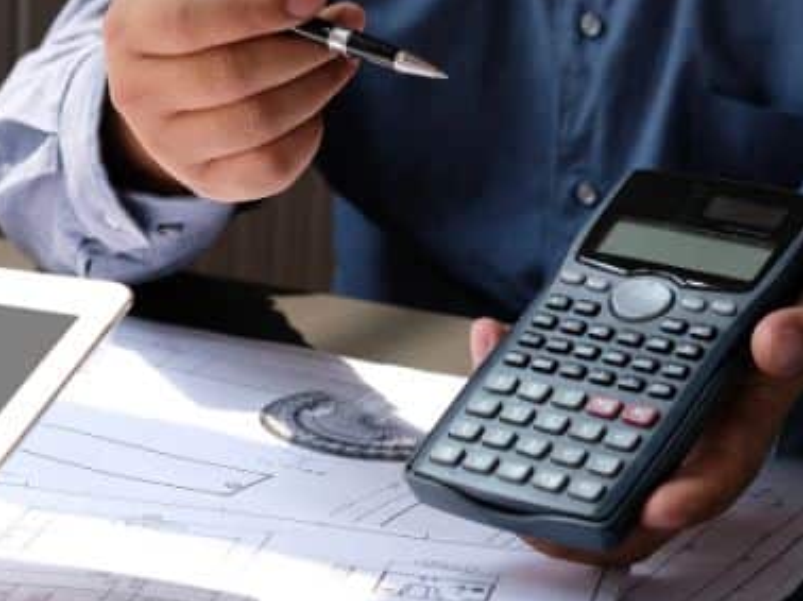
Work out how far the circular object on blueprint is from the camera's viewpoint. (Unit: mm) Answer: Close to 1198 mm.
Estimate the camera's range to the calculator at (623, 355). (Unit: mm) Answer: I'd estimate 1107 mm.
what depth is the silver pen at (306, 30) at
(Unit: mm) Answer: Estimated at 1178 mm.
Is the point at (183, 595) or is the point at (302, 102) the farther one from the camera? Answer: That would be the point at (302, 102).
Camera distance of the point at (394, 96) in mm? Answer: Somewhere near 1495 mm.
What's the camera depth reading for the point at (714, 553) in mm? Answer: Roughly 1093 mm from the viewpoint.
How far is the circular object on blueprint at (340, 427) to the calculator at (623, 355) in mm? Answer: I'd say 135 mm.
